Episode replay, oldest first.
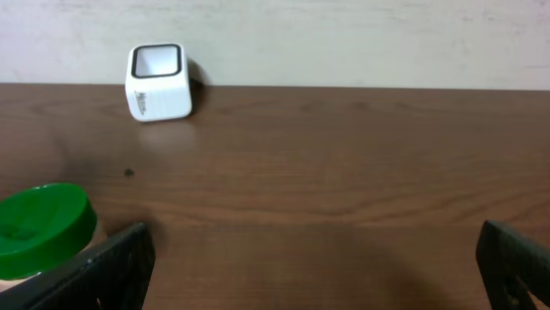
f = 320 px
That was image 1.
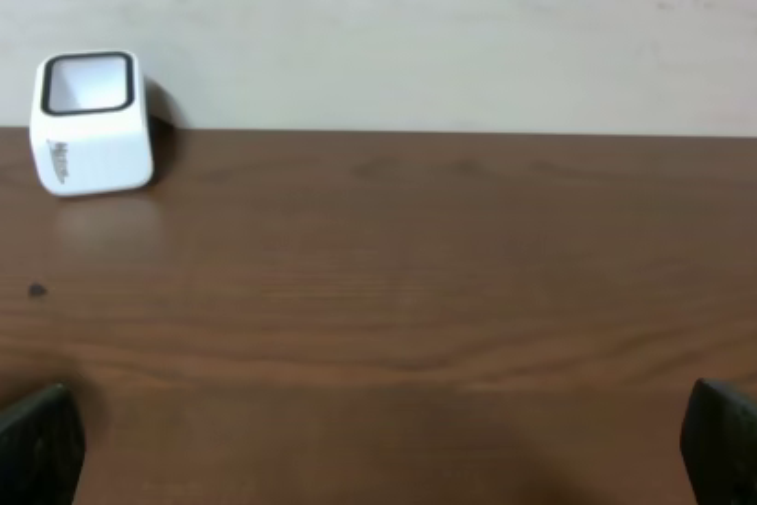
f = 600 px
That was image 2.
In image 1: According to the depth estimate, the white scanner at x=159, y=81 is 46.7 centimetres from the camera.
